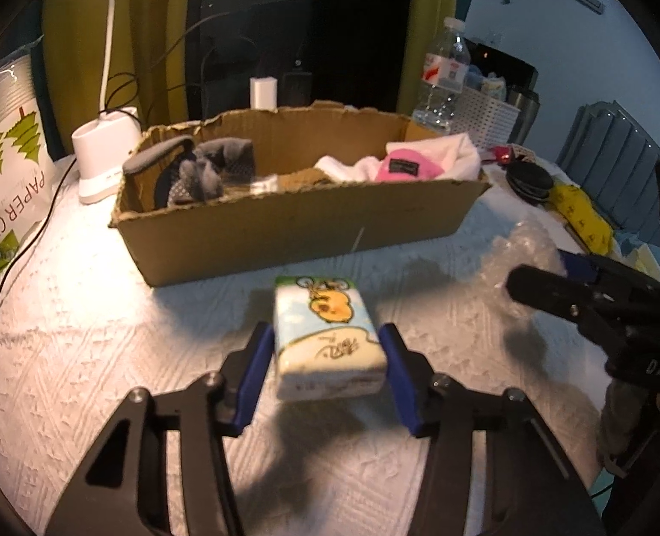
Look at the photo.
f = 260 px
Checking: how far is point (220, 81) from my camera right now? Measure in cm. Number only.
53.1
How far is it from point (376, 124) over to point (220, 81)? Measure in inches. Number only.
22.7
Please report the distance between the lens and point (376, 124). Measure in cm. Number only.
23.8
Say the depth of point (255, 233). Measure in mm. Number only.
137
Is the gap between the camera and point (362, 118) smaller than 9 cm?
no
